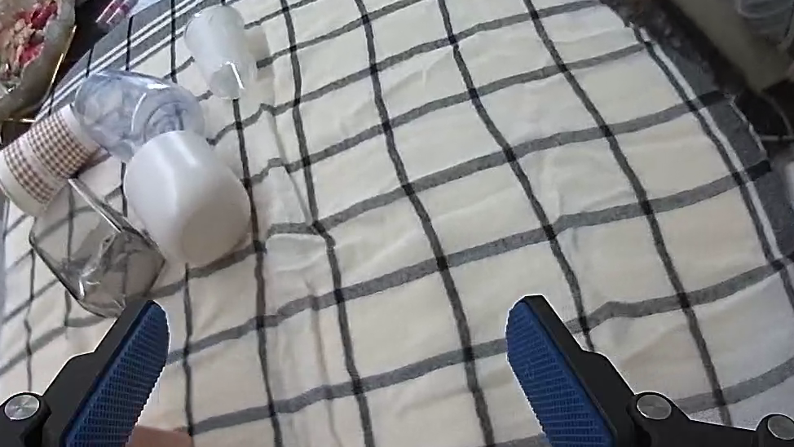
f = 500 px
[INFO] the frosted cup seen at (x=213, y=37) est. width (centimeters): 4
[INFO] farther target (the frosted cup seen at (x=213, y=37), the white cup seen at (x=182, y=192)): frosted cup
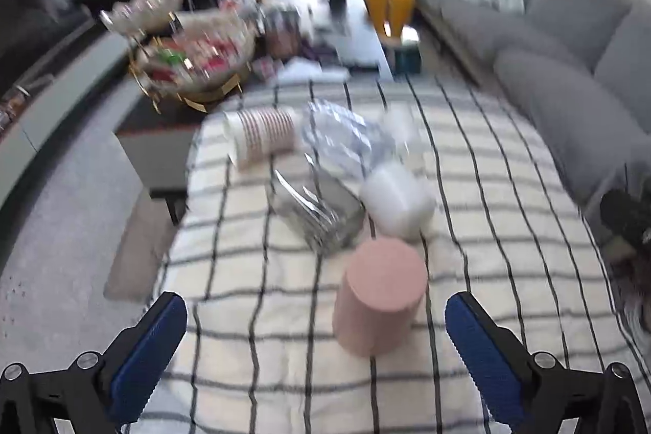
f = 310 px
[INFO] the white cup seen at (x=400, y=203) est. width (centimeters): 9
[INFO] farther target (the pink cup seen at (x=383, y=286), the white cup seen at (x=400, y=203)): white cup
